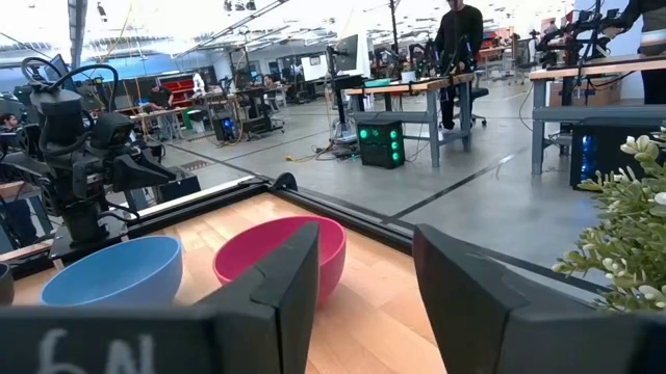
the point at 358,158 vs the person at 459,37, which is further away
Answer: the point at 358,158
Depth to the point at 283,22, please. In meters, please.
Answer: ~5.15m
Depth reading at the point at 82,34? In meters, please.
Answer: ~4.31m
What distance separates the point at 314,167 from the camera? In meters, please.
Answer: ~4.04m
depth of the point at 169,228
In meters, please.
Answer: ~0.70m
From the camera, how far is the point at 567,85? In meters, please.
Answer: ~2.75m
